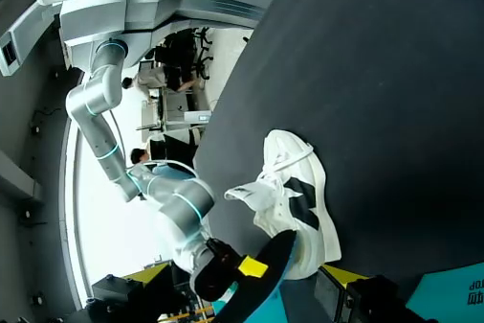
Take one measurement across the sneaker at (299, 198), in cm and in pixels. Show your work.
True size ≈ 14.3 cm
Opposite edges: (261, 228), (324, 180)
Size in the image = √((324 - 261)² + (228 - 180)²) = 79 px
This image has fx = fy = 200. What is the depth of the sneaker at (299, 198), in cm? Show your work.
Distance from the camera = focal length · true size / size in the image = 200 · 14.3 / 79 = 36.2 cm
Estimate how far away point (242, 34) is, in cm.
195.5
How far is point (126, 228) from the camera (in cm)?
282.4
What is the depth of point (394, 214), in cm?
23.1
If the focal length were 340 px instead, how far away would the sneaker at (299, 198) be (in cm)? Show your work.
Distance from the camera = focal length · true size / size in the image = 340 · 14.3 / 79 = 61.5 cm
